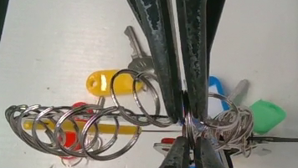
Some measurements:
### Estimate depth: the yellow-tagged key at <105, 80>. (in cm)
Roughly 31 centimetres from the viewpoint.

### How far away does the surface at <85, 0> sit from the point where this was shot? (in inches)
Roughly 13 inches.

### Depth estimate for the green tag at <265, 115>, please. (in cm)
Roughly 27 centimetres.

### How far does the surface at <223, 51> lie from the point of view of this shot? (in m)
Its depth is about 0.30 metres.

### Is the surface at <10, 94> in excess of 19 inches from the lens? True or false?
False

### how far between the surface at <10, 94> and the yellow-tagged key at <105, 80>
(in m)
Roughly 0.09 metres.

